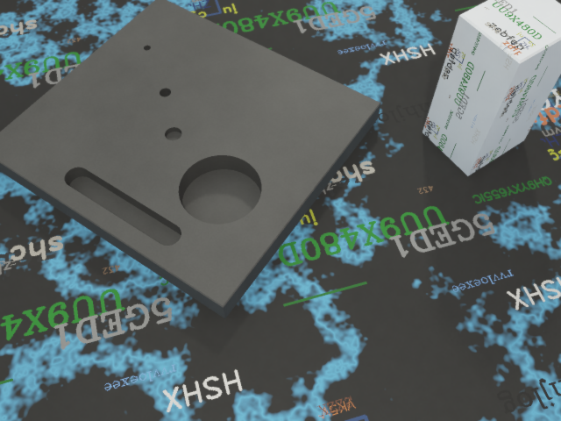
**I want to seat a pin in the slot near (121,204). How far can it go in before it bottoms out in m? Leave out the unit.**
0.008

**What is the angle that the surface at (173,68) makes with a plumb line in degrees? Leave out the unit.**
90

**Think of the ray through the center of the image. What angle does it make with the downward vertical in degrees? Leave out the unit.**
32

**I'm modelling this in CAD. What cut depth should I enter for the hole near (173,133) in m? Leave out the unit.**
0.003

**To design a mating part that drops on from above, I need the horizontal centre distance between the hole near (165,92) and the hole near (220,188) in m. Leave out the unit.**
0.070

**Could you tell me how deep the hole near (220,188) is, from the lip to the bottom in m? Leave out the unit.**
0.012

